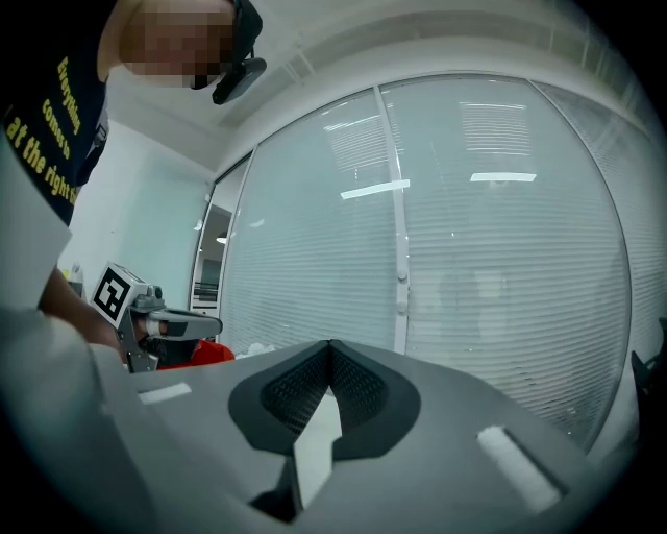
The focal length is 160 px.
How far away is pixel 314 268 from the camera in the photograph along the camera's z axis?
61.9 cm

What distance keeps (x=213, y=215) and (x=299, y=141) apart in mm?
1868

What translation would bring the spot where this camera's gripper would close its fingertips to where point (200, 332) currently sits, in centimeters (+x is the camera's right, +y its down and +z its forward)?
(-17.8, 4.5, 6.5)

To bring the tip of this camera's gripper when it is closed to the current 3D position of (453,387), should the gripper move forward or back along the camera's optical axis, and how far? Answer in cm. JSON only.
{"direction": "back", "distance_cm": 6.3}

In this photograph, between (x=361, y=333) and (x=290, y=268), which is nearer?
(x=361, y=333)

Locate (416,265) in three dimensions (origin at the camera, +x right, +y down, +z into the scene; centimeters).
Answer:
(25.3, 0.9, 44.4)

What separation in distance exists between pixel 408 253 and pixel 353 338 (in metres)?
0.326

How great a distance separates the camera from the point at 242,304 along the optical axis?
31.89 inches

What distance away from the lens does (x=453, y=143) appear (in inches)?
16.66

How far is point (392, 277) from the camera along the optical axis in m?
0.475

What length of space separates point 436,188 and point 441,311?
0.395 meters

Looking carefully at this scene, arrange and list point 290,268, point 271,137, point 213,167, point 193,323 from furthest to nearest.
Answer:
point 213,167 → point 271,137 → point 290,268 → point 193,323

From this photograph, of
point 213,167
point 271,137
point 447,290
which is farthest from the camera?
point 213,167

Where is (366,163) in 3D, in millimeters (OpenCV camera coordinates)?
(141, -418, 594)

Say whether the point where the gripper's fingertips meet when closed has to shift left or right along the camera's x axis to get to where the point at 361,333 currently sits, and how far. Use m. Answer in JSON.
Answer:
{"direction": "right", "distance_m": 0.100}

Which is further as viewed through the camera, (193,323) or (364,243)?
(364,243)

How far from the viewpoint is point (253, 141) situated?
116.9 cm

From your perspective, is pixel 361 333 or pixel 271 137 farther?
pixel 271 137

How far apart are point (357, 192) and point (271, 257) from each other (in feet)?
1.642

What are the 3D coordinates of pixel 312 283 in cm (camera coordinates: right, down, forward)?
(-8.1, 8.2, 61.2)

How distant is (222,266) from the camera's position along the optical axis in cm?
97.7

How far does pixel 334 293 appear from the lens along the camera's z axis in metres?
0.561

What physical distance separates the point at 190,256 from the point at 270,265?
56.89 inches

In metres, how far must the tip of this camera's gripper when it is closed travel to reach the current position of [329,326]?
0.473

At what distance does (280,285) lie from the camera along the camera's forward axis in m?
0.687

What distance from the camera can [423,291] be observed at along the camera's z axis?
42.2 centimetres

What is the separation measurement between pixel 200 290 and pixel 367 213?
242.5cm
